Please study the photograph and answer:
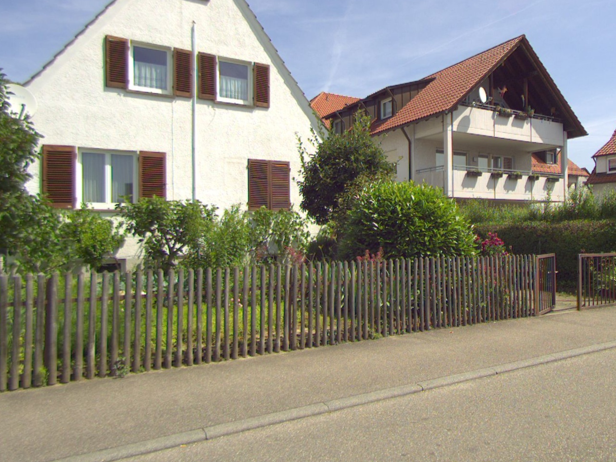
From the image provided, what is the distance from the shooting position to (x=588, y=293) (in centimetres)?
1002

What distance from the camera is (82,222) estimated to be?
39.6 feet

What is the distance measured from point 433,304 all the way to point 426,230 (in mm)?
1243

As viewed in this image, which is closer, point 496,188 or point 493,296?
point 493,296

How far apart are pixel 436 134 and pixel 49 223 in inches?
614

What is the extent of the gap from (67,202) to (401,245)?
8495 millimetres

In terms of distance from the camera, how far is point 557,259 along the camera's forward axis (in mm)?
11659

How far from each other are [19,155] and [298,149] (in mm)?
9559

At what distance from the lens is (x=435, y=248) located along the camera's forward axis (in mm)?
7523

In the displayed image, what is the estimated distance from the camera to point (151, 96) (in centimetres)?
1274

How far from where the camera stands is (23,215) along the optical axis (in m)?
5.91

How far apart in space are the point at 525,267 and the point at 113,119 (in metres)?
10.2

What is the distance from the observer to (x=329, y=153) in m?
11.6

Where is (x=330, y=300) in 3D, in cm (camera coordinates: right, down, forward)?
(34, 96, 687)

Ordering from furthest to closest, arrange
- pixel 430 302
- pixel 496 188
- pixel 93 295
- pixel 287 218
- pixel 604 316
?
pixel 496 188
pixel 287 218
pixel 604 316
pixel 430 302
pixel 93 295

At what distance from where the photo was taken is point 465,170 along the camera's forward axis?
781 inches

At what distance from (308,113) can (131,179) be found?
17.4 ft

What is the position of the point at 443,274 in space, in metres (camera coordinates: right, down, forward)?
(2.04, 0.63, 6.92)

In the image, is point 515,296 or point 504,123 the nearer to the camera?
point 515,296

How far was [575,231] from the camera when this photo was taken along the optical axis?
438 inches

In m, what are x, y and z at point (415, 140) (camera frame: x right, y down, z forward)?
(4.98, -4.04, 21.46)

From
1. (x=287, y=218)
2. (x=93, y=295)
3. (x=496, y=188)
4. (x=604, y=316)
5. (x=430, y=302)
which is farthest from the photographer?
(x=496, y=188)
